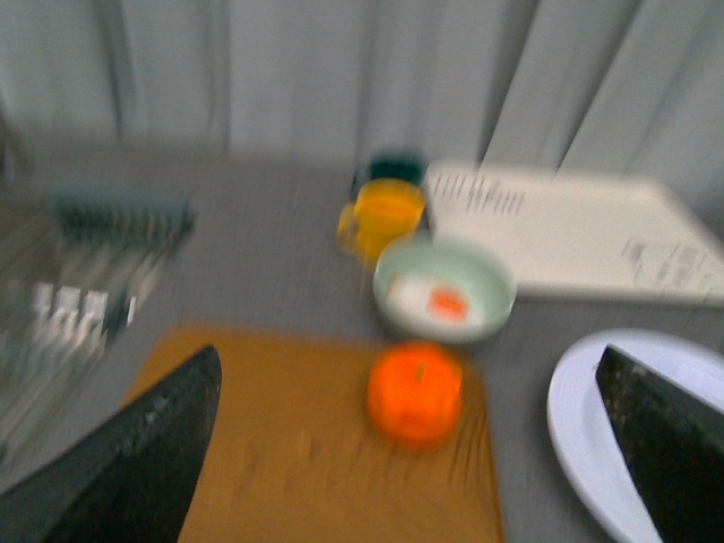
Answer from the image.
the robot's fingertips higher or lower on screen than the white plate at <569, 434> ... Higher
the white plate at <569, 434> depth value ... 0.353 m
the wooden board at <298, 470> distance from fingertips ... 0.272 m
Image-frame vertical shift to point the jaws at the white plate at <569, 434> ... Down
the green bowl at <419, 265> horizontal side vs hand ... Right
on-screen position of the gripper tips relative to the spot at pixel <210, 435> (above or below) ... Above
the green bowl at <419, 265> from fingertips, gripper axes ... Right 0.054 m, down 0.168 m, forward 0.357 m
